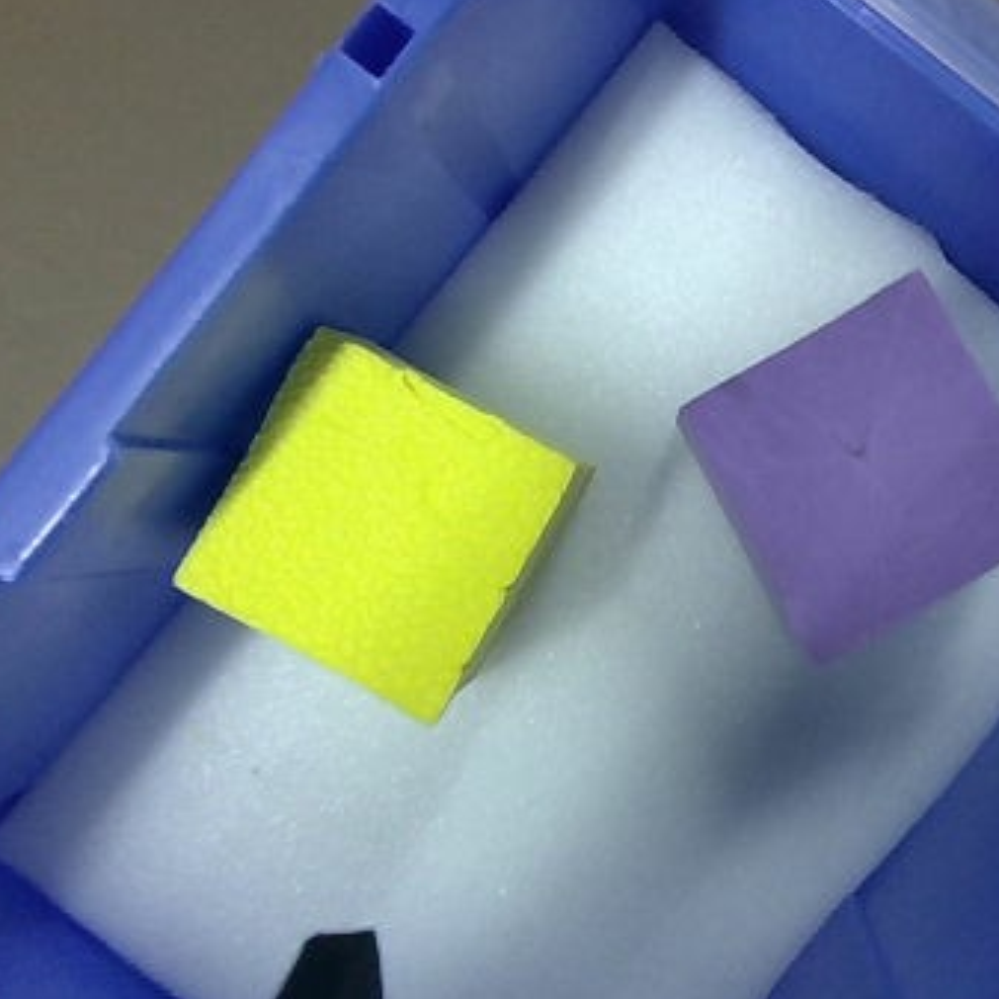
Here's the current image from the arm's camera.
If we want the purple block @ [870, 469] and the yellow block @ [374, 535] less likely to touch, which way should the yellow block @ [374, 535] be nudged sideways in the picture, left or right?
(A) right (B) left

(B)

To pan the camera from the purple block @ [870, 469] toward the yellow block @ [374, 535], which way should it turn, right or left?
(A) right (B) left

(B)

